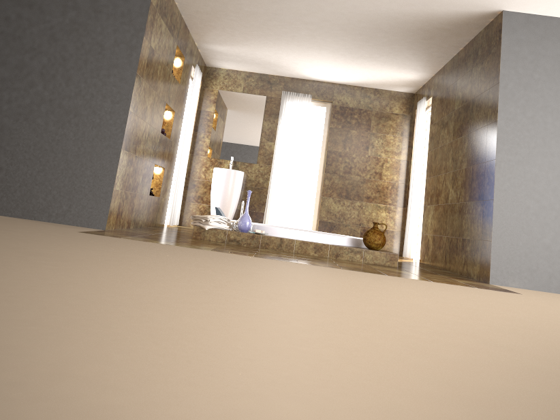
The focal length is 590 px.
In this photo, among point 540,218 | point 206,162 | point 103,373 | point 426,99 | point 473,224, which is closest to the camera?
point 103,373

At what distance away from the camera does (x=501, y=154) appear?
5.30 metres

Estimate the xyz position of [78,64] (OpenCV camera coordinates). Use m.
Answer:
(-1.88, -1.33, 5.32)

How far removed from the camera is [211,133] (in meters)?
9.13

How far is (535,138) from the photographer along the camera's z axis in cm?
530

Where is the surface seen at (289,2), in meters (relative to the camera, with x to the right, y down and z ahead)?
(0.10, -2.13, 5.84)

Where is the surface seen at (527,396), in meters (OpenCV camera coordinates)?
(0.54, 0.39, 1.39)

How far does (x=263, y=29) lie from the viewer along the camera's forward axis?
6881mm

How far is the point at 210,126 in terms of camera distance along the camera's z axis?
914 cm

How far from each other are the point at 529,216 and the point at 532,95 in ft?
3.59

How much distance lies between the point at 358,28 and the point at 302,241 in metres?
2.45

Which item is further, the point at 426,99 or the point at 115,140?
the point at 426,99

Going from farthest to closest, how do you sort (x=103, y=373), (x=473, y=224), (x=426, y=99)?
(x=426, y=99)
(x=473, y=224)
(x=103, y=373)

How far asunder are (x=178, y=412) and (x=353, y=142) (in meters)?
8.38

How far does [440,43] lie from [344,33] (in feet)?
3.64

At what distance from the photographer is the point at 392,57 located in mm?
7340

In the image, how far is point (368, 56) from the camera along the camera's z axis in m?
7.45

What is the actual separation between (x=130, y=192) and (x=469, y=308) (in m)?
3.77

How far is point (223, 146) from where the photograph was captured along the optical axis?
30.0 ft

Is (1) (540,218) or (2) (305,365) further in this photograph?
(1) (540,218)

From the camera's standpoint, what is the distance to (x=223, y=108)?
914 centimetres

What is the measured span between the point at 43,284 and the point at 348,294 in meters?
1.45

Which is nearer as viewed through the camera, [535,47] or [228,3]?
[535,47]
